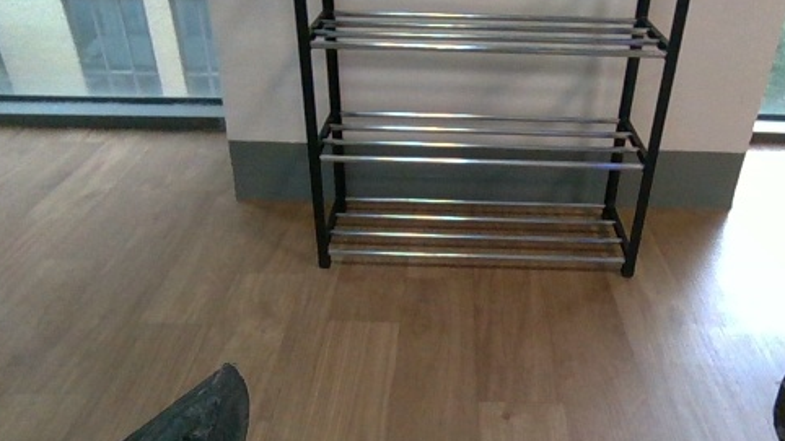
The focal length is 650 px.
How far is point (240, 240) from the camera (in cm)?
110.5
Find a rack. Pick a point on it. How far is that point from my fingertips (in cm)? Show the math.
Where the fingertips would meet: pixel (504, 388), depth ≈ 10.2 cm
Rack: pixel (355, 227), depth ≈ 114.6 cm
Ahead = object depth - fingertip depth = 114.6 - 10.2 = 104.4 cm
Right of the fingertips ≈ -16.9 cm
Down from the fingertips ≈ -6.5 cm
Total distance = √(ahead² + right² + down²) = √(104.4² + (-16.9)² + (-6.5)²) = 106.0 cm
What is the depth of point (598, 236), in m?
1.125
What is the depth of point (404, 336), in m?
0.888
